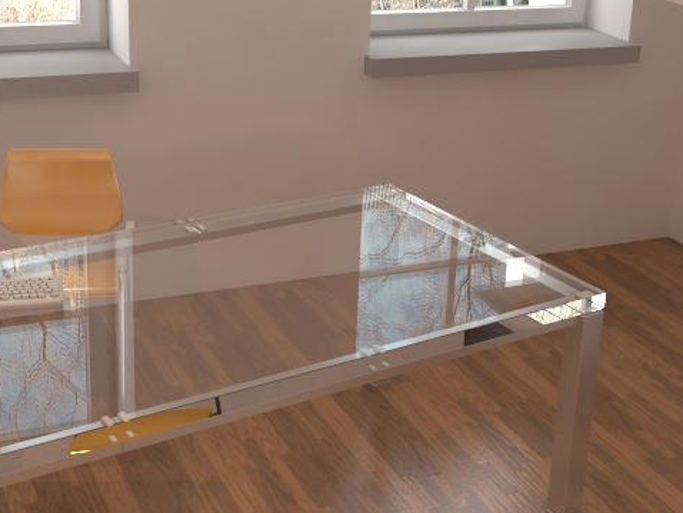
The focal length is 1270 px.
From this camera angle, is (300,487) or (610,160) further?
(610,160)

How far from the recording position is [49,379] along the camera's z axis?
3022mm

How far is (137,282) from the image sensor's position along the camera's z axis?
3567 millimetres

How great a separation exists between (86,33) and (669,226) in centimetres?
295

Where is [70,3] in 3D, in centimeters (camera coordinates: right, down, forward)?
(-143, -134, 676)

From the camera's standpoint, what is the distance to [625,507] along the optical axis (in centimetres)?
394

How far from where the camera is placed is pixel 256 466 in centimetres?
412

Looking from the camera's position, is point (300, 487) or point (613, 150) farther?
point (613, 150)

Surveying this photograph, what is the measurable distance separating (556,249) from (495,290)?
7.98ft

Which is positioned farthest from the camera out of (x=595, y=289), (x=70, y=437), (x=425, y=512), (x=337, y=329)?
(x=425, y=512)

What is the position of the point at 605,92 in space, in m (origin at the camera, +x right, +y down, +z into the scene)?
(1.21, -0.76, 5.73)

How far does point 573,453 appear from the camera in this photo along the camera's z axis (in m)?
3.76

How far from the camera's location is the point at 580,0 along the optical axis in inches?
232

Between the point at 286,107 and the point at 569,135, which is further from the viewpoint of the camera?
the point at 569,135

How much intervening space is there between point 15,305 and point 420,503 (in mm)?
1385

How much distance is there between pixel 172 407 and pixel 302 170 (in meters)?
2.47

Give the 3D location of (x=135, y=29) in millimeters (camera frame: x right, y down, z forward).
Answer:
(-773, -855, 4789)

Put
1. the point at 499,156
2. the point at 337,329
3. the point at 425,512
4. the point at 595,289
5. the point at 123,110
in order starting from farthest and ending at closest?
the point at 499,156 → the point at 123,110 → the point at 425,512 → the point at 595,289 → the point at 337,329

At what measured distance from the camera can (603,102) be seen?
226 inches

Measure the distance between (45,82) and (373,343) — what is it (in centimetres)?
201

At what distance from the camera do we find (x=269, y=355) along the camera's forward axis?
317 centimetres

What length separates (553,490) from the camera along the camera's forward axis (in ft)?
12.6

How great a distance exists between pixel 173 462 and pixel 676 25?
316 centimetres
